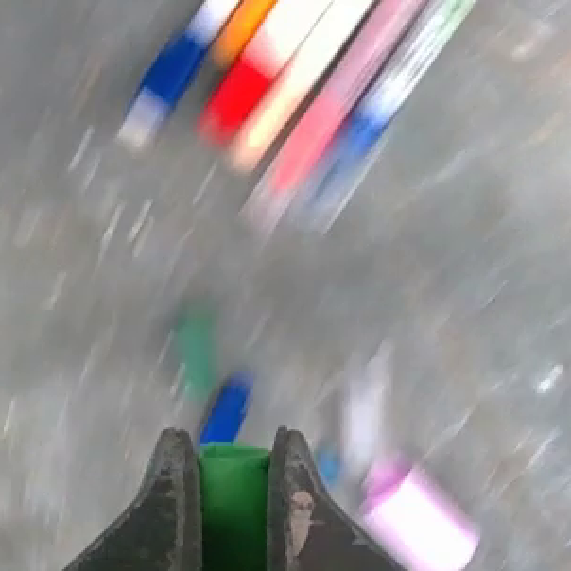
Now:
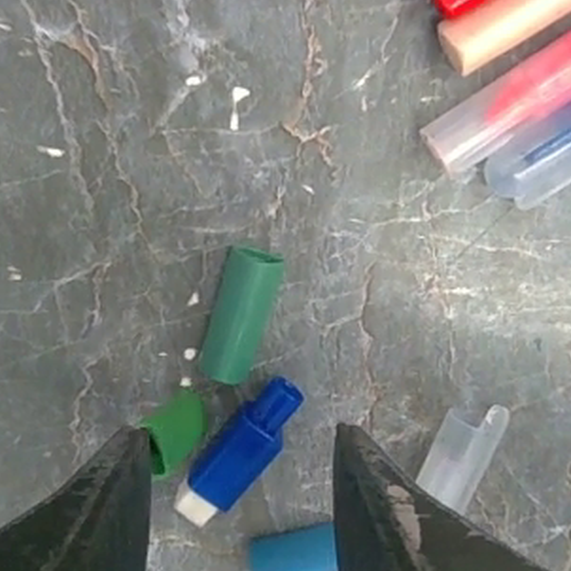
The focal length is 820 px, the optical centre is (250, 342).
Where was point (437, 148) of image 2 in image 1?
[255, 218]
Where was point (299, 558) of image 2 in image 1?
hidden
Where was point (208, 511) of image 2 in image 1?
hidden
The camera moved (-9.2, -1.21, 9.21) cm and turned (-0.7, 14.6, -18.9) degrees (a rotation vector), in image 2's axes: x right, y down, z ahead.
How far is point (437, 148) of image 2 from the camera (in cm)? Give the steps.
In image 1: (255, 218)
Lens distortion: small
Without the rotation = (255, 218) rotated by (0.7, -14.6, 18.9) degrees = (89, 178)
Shift in x = 89 − 437 = -348 px
Pixels from centre = 89 − 250 = -161 px
Depth = (focal length × move right − pixels from centre × move ahead) / shift = (820 × (-9.2) − (-161) × 9.21) / (-348) = (-7544 − (-1482.81)) / (-348) = -6061.19 / (-348) = 17.4 cm
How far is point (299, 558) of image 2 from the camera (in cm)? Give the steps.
In image 1: hidden, so can't triangulate
Estimated depth ≈ 20.3 cm
